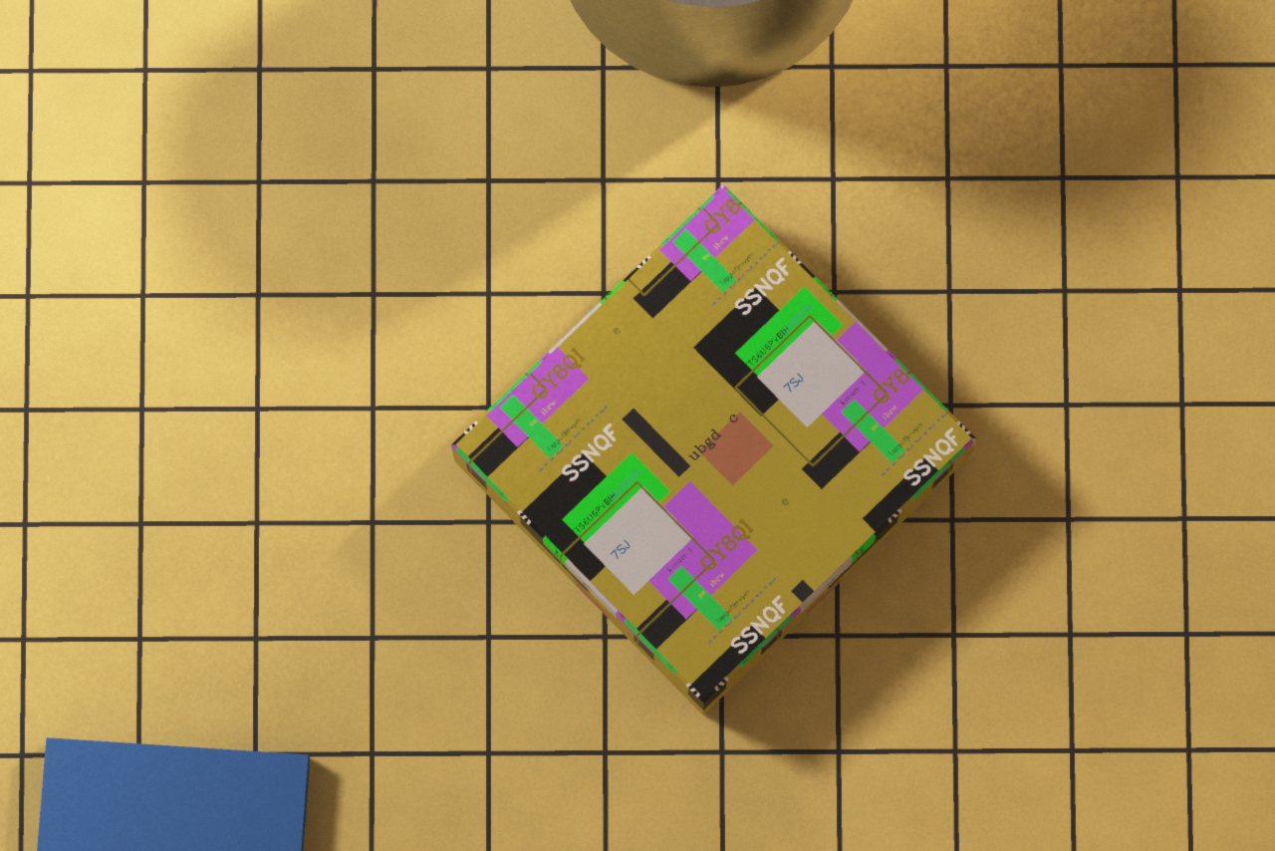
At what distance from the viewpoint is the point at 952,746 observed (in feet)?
4.202

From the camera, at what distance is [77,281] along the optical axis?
4.260 feet

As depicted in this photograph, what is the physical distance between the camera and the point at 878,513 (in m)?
1.262

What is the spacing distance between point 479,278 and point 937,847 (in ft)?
0.549

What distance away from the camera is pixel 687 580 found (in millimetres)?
1260

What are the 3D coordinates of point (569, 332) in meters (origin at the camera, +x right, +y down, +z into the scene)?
(-0.015, -0.021, 1.269)

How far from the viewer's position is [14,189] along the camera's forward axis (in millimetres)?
1302

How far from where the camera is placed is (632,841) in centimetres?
127.8

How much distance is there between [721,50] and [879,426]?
0.300ft

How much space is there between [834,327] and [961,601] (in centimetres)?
7.1

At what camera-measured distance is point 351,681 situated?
4.212 ft

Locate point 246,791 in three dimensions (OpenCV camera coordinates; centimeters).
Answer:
(-8.8, 8.2, 127.2)

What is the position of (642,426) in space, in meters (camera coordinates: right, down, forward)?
(0.001, 0.000, 1.265)

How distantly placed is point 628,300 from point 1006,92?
0.347 feet

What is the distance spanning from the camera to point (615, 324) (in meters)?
1.269

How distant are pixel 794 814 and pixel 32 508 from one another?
7.37 inches

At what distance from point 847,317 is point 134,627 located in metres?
0.177

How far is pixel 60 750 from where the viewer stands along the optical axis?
1.274 m
